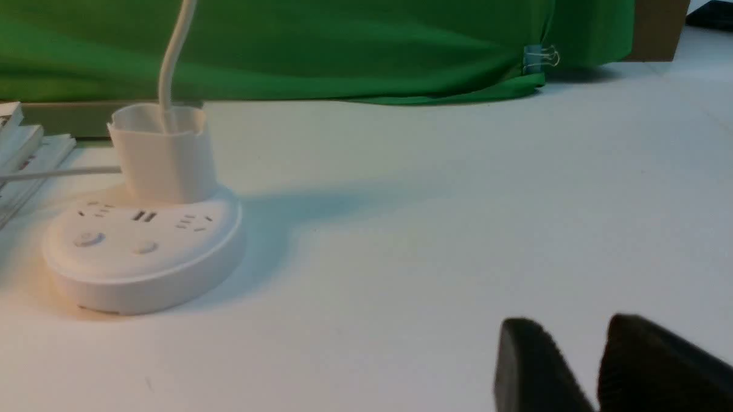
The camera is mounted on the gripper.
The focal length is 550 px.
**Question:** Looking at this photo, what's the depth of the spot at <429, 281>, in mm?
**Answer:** About 380 mm

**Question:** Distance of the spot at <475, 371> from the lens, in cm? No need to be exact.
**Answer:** About 31 cm

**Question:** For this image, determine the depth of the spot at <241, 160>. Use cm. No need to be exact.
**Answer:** About 54 cm

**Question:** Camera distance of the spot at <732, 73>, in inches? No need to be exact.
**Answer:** About 28 in

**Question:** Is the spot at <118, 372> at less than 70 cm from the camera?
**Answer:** Yes

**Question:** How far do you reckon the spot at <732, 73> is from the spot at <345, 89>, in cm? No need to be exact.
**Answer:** About 51 cm

